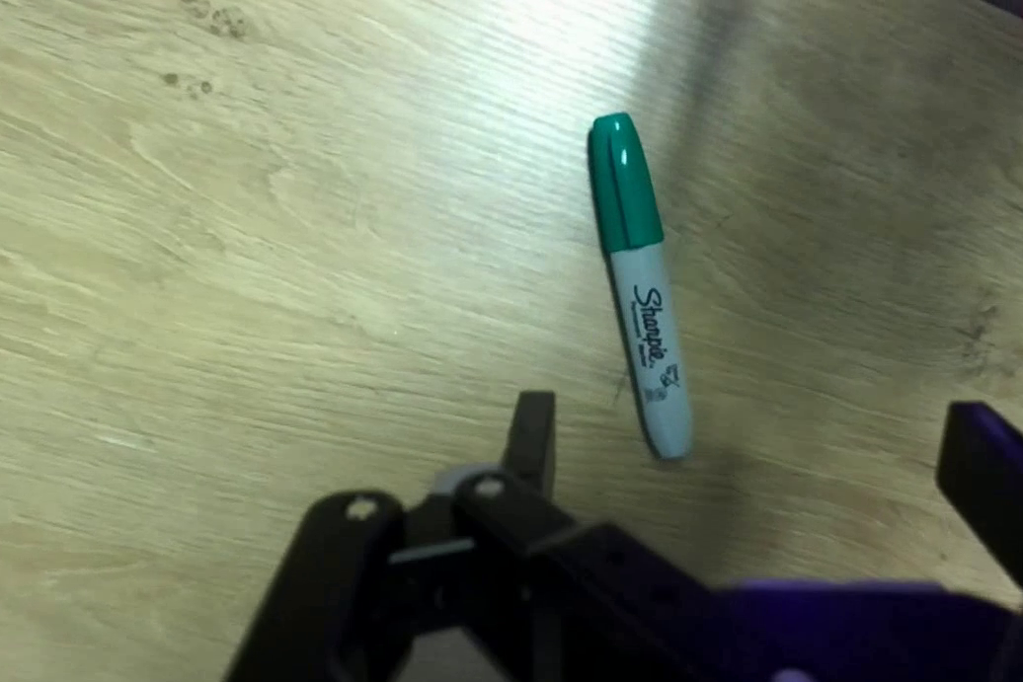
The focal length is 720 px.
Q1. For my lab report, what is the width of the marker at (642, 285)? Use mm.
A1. That'd be about 23 mm.

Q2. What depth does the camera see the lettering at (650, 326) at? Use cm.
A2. Around 29 cm.

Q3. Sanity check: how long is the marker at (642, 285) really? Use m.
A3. That's around 0.14 m.

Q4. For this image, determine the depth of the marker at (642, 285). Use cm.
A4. 29 cm.

